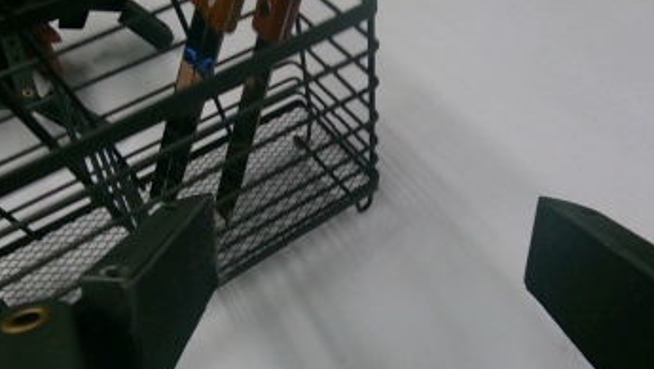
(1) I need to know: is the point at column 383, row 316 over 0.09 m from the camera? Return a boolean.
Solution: True
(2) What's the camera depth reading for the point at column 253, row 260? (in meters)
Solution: About 0.191 m.
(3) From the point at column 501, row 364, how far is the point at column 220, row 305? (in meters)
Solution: About 0.137 m.
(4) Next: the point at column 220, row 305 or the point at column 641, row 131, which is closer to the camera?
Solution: The point at column 220, row 305.
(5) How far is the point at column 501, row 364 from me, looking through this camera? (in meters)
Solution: About 0.182 m.
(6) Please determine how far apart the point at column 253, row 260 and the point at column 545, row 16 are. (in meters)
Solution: About 0.295 m.
